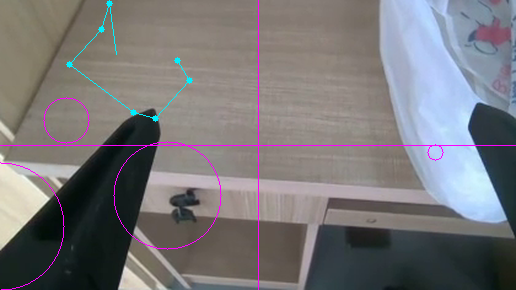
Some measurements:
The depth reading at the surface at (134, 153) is 11.0 cm.
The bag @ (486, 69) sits 44.7 cm from the camera.
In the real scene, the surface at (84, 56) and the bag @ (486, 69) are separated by 45.2 cm, point to point.
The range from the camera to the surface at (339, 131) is 41.1 cm.
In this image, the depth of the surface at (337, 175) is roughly 38.4 cm.
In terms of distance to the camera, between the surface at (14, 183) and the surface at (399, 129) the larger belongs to the surface at (14, 183).
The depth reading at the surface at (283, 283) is 92.2 cm.
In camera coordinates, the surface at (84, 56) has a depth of 47.5 cm.
